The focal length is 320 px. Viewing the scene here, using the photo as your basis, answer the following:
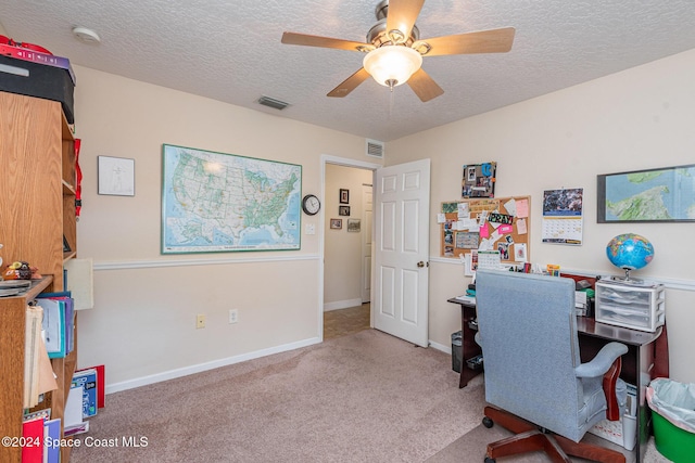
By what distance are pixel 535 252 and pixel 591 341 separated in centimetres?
76

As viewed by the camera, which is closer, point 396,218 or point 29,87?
point 29,87

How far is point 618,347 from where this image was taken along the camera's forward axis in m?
1.63

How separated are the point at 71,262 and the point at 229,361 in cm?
157

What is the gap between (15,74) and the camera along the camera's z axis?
52.5 inches

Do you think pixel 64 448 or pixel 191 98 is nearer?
pixel 64 448

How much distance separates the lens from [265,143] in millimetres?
3180

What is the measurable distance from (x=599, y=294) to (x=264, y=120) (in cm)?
306

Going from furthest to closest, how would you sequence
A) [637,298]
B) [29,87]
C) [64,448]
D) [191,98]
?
[191,98]
[637,298]
[64,448]
[29,87]

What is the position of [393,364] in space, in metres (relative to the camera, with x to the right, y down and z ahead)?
(0.43, 1.25, 3.00)

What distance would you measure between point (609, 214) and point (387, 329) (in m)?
2.47

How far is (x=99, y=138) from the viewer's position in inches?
93.8

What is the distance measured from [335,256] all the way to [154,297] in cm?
273

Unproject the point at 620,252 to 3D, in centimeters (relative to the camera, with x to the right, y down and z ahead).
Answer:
(170, 13, 200)

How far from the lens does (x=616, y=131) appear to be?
227 centimetres

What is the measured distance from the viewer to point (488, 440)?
6.35 ft

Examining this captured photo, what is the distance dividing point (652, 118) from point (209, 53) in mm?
2943

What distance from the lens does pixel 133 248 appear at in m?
2.54

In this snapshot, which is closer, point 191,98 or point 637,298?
point 637,298

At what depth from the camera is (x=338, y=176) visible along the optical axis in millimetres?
4949

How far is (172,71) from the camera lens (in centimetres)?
235

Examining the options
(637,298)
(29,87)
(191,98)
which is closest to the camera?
(29,87)

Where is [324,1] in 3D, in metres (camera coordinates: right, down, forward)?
(-0.12, -1.16, 1.62)
